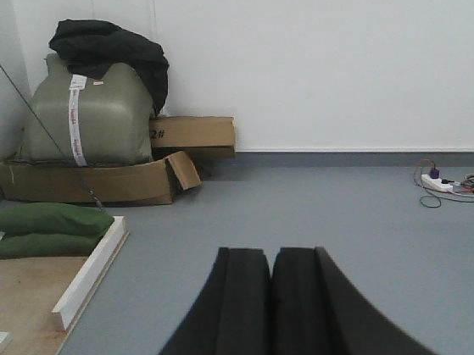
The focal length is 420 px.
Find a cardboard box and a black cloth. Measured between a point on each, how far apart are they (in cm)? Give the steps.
Cardboard box: pixel (204, 137), depth: about 236.5 cm
Black cloth: pixel (91, 45), depth: about 217.0 cm
Difference in the image plane: about 71.4 cm
Depth difference = 236.5 - 217.0 = 19.5 cm
Total distance = sqrt(difference in the image plane^2 + depth difference^2) = sqrt(71.4^2 + 19.5^2) = 74.0 cm
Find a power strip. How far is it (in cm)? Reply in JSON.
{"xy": [432, 184], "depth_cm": 242.7}
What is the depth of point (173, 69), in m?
2.518
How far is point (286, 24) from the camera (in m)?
2.422
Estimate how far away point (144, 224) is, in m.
2.031
